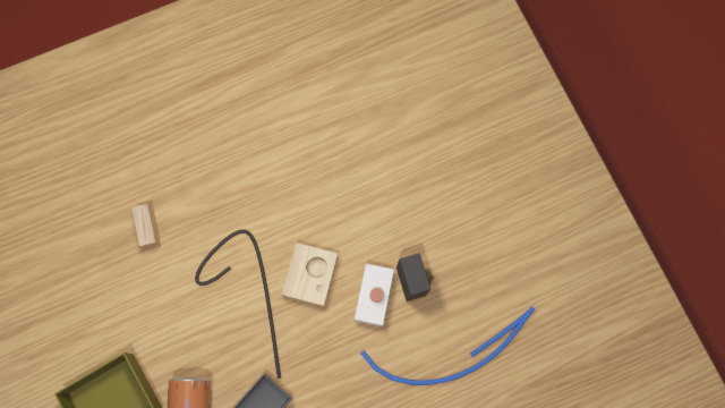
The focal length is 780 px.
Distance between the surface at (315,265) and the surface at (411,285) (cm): 15
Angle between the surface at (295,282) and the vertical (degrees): 90
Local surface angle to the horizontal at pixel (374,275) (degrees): 0
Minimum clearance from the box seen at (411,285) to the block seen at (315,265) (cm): 8
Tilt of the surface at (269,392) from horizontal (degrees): 0
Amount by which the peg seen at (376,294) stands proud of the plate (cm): 1
